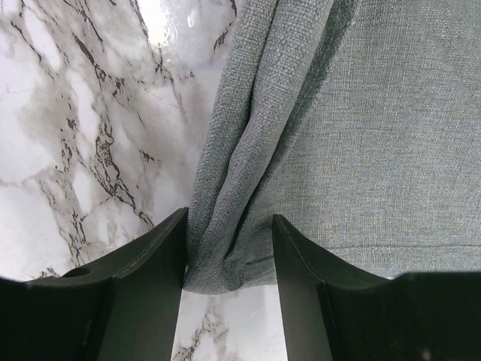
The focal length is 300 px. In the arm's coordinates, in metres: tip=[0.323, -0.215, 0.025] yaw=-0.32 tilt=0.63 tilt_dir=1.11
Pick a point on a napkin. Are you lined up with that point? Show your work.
Napkin: at (338, 135)
Going straight down, the gripper lands at: (229, 221)
Offset right in the picture ≈ 0.054 m
Offset up in the picture ≈ 0.042 m
Picture right, in the arm's axes = (cos(yaw), sin(yaw)) = (cos(-0.32), sin(-0.32)) = (0.949, -0.315)
Picture up, in the arm's axes = (-sin(yaw), cos(yaw)) = (0.315, 0.949)
Move = offset right × picture right + offset up × picture up = 0.054 × (0.949, -0.315) + 0.042 × (0.315, 0.949) = (0.064, 0.023) m
New position = tip + move = (0.323, -0.215) + (0.064, 0.023) = (0.387, -0.192) m
Length of the move = √(0.064² + 0.023²) = 0.068 m
Lined up (within 0.02 m)? 0.068 ≥ 0.02, so no
